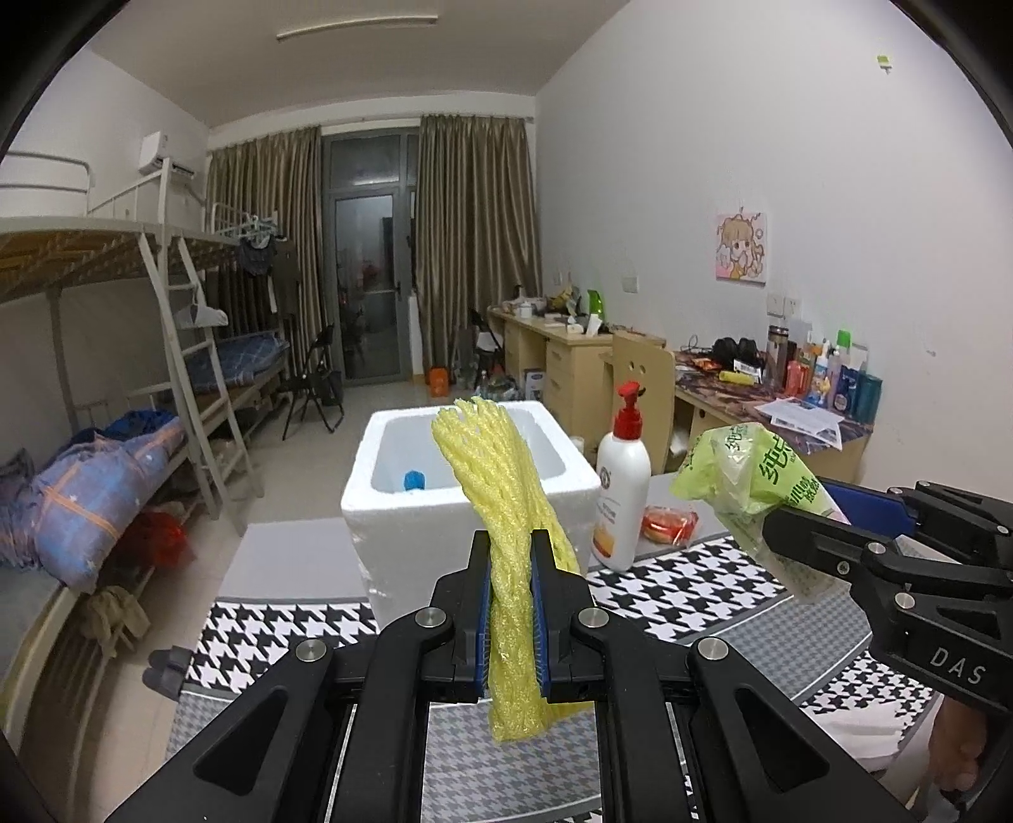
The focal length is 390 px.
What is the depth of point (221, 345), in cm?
269.1
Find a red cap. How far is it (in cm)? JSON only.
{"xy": [627, 427], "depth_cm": 35.1}
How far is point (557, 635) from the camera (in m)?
0.076
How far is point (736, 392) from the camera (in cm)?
101.9
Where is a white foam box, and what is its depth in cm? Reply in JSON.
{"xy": [409, 538], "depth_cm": 24.1}
